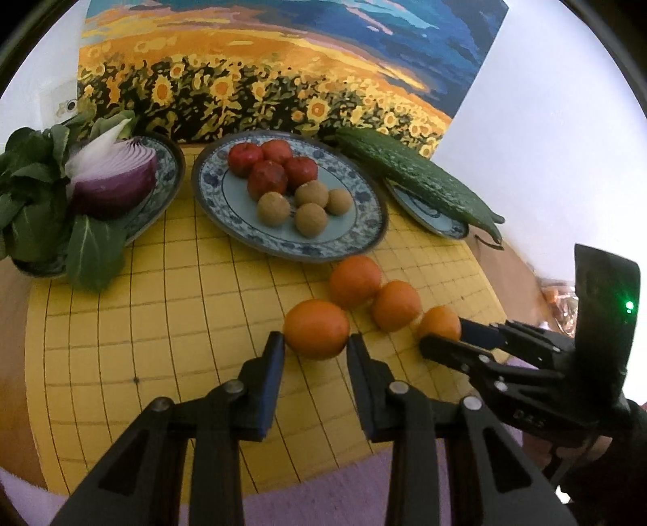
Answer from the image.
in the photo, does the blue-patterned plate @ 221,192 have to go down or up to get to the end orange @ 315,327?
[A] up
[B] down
B
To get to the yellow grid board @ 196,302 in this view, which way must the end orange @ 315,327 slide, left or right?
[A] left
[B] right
A
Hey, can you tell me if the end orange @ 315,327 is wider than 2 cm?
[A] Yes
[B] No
A
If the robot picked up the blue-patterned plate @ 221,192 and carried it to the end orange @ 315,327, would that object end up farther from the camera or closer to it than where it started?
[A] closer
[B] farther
A
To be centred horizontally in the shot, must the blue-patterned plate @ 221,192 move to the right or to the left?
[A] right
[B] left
A
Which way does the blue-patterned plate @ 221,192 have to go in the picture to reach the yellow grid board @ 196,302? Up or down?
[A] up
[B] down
B
